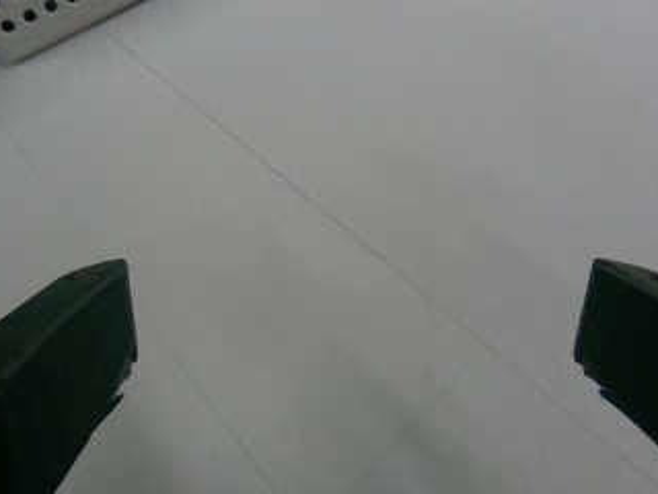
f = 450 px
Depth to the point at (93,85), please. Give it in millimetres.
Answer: Approximately 278 mm
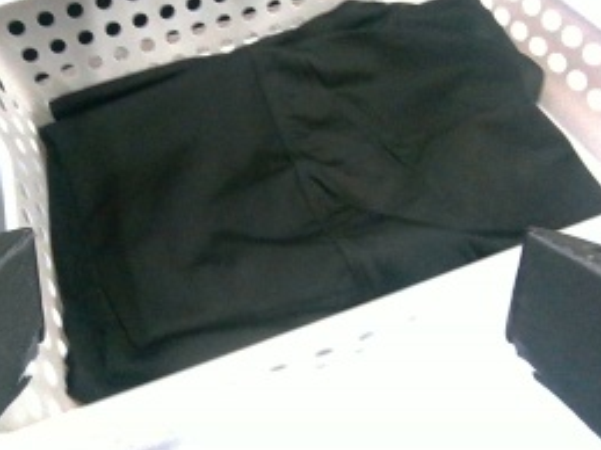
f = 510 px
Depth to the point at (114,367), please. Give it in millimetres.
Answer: Approximately 197 mm
